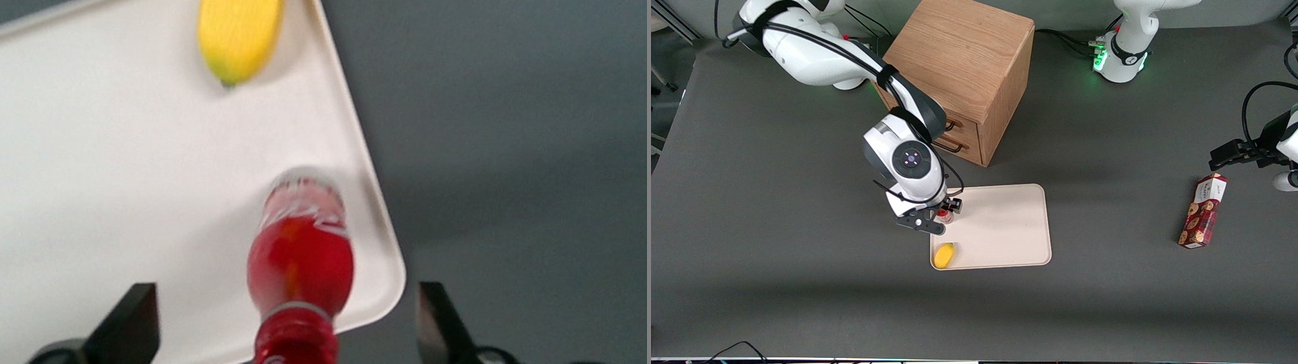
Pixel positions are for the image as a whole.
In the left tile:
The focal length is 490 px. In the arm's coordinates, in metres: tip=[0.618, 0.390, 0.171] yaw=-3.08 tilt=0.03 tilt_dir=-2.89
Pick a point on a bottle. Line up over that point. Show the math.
Bottle: pixel (301, 293)
Spot straight below the gripper: (289, 198)
Error right in the picture ≈ 0.006 m
Error up in the picture ≈ -0.022 m
Picture right, in the arm's axes = (cos(yaw), sin(yaw)) = (cos(-3.08), sin(-3.08)) = (-0.998, -0.062)
Picture up, in the arm's axes = (-sin(yaw), cos(yaw)) = (0.062, -0.998)
Move = error right * picture right + error up * picture up = 0.006 * (-0.998, -0.062) + (-0.022) * (0.062, -0.998) = (-0.007, 0.022) m
Target = tip + move = (0.618, 0.390) + (-0.007, 0.022) = (0.611, 0.412) m
Distance to move = sqrt((-0.007)^2 + 0.022^2) = 0.023 m
Already lined up (within 0.02 m)? 0.023 >= 0.02, so no
